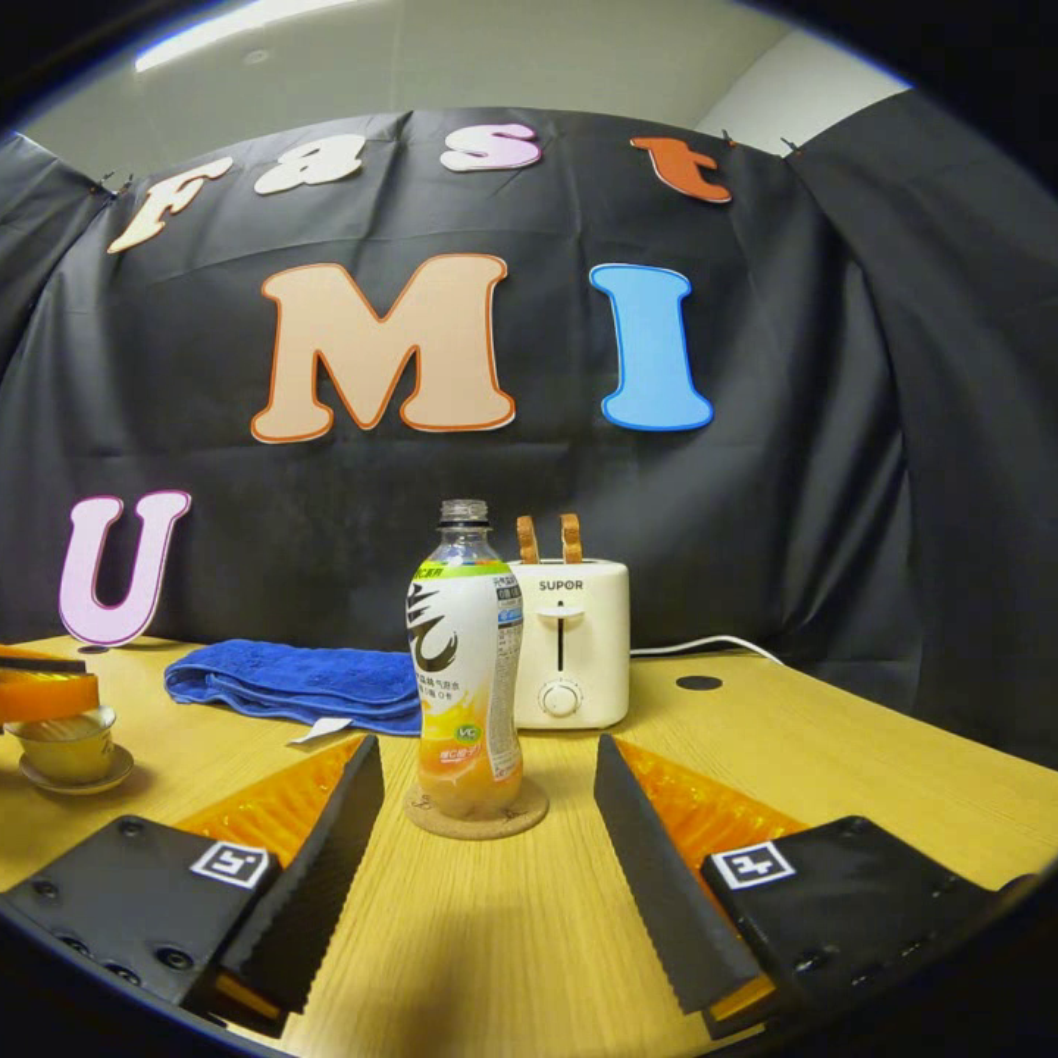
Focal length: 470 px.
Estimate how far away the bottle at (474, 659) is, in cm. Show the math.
Real span: about 5.6 cm
Endpoints: (413, 659), (516, 659)
Apparent span = 516 - 413 = 103 px
Depth = focal length * real span / apparent span = 470 * 5.6 / 103 = 25.6 cm
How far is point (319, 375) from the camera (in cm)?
66.1
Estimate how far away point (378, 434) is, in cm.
67.0
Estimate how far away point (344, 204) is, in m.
0.642
